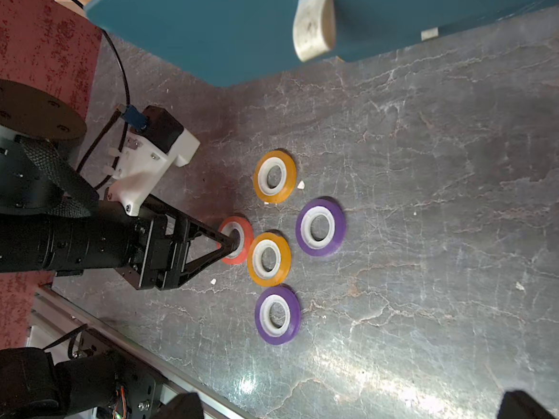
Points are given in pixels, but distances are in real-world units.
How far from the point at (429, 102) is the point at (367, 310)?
Close to 0.182 m.
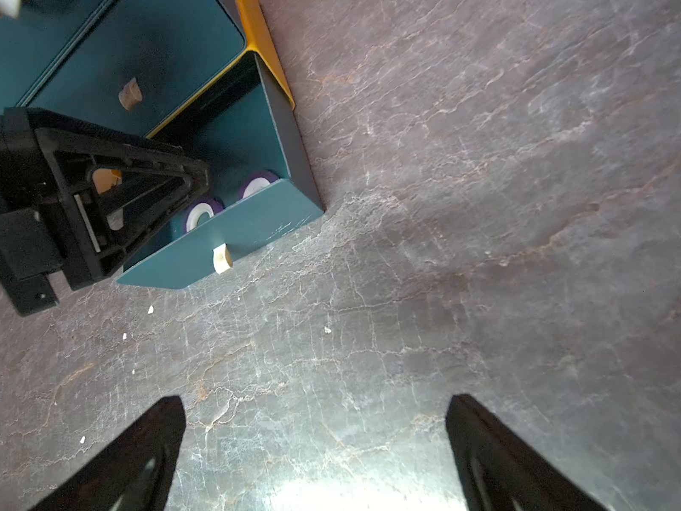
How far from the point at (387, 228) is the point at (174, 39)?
Close to 0.204 m.
